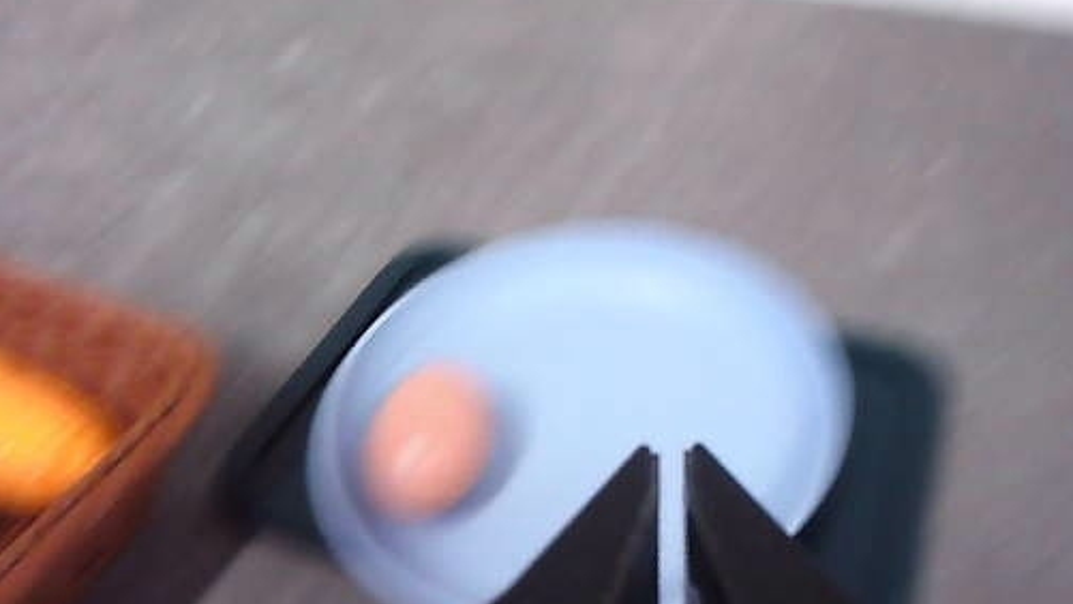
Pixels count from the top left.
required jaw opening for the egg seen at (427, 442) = 0.05 m.
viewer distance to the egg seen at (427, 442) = 0.34 m.
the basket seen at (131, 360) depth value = 0.36 m.
